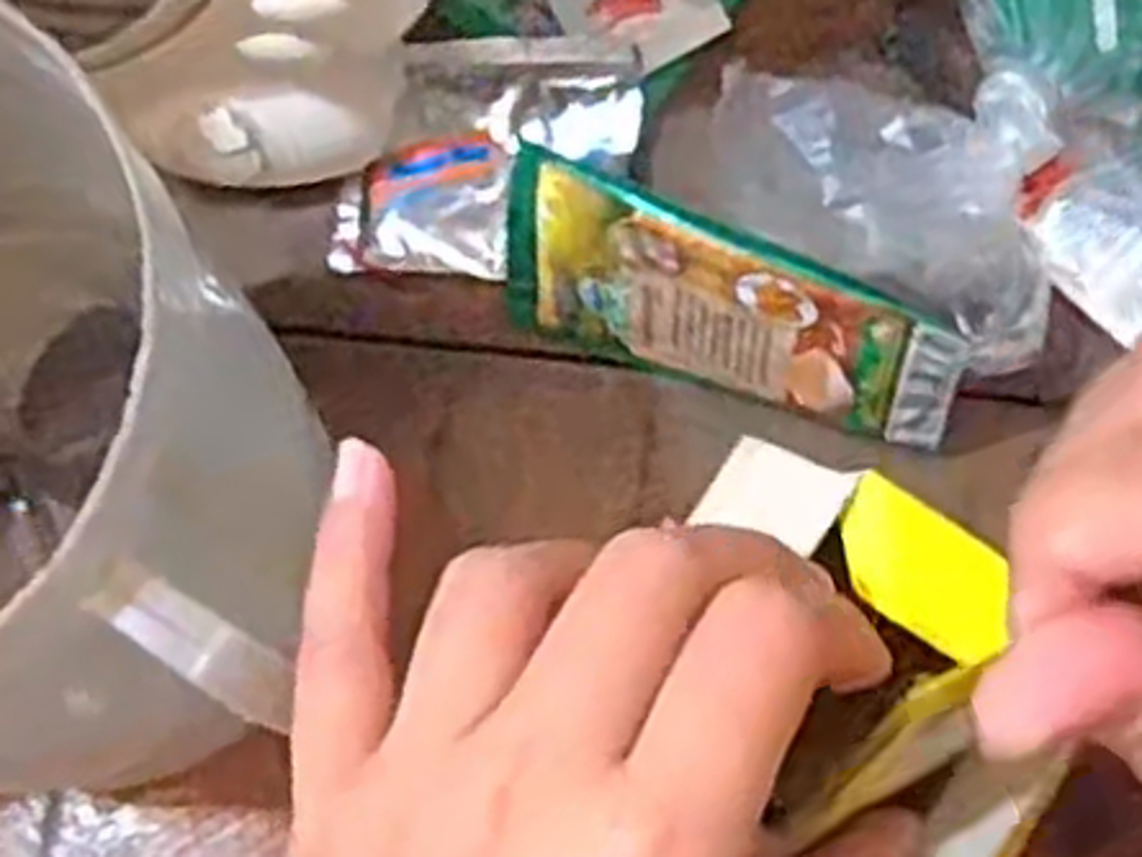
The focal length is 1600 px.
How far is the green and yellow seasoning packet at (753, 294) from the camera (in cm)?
35.5
